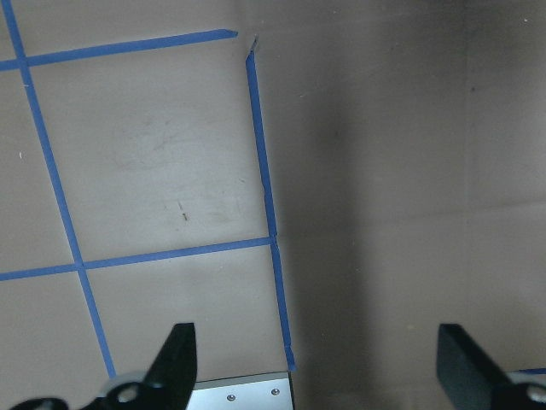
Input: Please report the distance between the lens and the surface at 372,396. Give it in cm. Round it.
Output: roughly 56 centimeters
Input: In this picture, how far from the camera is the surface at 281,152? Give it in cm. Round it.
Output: roughly 46 centimeters
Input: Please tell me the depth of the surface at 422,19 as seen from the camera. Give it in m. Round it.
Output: roughly 0.43 meters
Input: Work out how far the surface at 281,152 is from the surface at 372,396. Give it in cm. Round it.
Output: roughly 37 centimeters
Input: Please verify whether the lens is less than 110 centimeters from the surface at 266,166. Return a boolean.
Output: true
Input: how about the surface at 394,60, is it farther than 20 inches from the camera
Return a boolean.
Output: false
